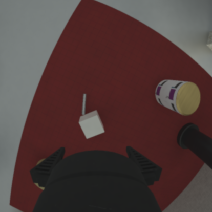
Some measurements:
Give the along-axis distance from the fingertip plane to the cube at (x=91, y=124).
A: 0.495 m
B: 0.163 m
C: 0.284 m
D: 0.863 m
B
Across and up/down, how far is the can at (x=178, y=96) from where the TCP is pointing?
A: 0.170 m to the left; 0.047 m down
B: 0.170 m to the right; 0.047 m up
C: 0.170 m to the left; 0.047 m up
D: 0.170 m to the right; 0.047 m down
B
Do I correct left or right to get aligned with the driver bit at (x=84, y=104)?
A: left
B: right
A
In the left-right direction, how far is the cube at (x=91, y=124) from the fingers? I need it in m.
0.008 m to the left
